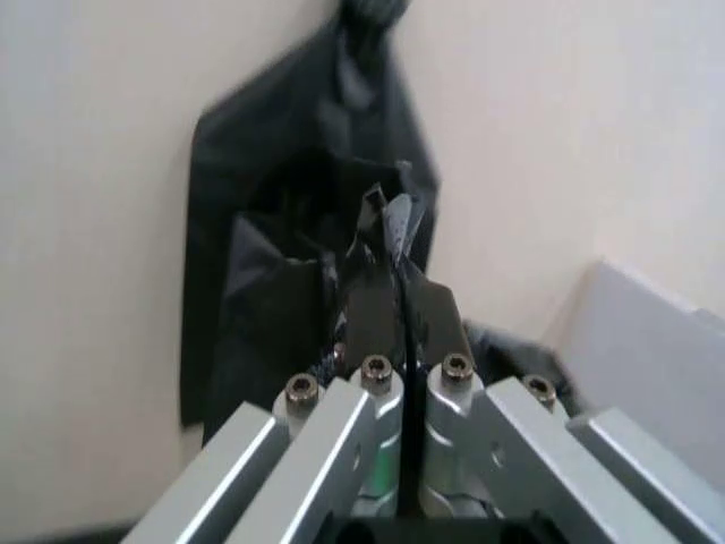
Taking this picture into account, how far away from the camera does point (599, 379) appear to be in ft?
2.095

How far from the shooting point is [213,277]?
36.5 centimetres

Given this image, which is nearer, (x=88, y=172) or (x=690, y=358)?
(x=88, y=172)

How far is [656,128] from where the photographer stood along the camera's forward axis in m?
0.612

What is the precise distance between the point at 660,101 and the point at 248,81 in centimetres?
65.1

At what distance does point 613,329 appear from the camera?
0.625m

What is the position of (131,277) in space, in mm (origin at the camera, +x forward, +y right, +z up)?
(365, -231, -3)

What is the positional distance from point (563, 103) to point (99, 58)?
54.7 cm

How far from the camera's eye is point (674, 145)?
64.9 centimetres

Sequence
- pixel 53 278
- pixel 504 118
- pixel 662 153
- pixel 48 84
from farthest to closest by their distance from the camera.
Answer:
pixel 662 153 > pixel 504 118 > pixel 53 278 > pixel 48 84

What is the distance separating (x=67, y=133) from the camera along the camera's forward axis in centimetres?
30.5

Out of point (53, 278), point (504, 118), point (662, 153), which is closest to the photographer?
point (53, 278)

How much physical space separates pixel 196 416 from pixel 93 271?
6.00 inches

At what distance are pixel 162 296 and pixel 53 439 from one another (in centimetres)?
17.1

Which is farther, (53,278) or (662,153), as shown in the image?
(662,153)

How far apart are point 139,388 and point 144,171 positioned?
190mm

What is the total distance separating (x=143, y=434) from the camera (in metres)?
0.435

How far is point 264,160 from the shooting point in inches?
14.00

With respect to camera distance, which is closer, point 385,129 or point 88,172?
point 88,172

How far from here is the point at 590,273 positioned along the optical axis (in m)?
0.672

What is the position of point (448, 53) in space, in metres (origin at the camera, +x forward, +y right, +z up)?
(0.419, 0.100, 0.189)

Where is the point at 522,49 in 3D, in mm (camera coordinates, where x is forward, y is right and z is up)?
(455, 203, 211)

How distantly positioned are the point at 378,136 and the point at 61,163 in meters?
0.296
